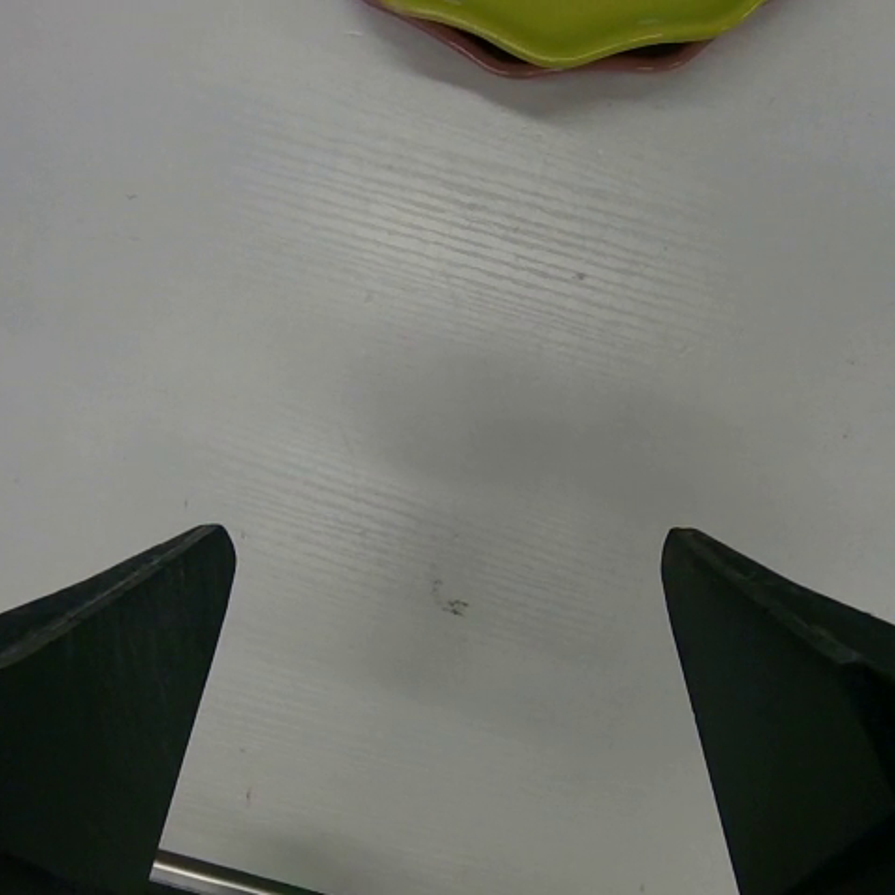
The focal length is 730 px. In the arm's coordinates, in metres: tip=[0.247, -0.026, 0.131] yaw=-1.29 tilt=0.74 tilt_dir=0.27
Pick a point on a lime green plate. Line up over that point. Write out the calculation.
Lime green plate: pixel (542, 30)
Spot straight below the gripper: (455, 460)
Offset right in the image ≈ 0.026 m
Offset up in the image ≈ 0.132 m
Image right, in the arm's axes = (cos(yaw), sin(yaw)) = (cos(-1.29), sin(-1.29)) = (0.277, -0.961)
Image up, in the arm's axes = (-sin(yaw), cos(yaw)) = (0.961, 0.277)
Move = offset right * image right + offset up * image up = 0.026 * (0.277, -0.961) + 0.132 * (0.961, 0.277) = (0.134, 0.012) m
New position = tip + move = (0.247, -0.026) + (0.134, 0.012) = (0.381, -0.014) m
Length of the move = sqrt(0.134^2 + 0.012^2) = 0.135 m
Lined up before the move (within 0.02 m)? 0.135 >= 0.02, so no
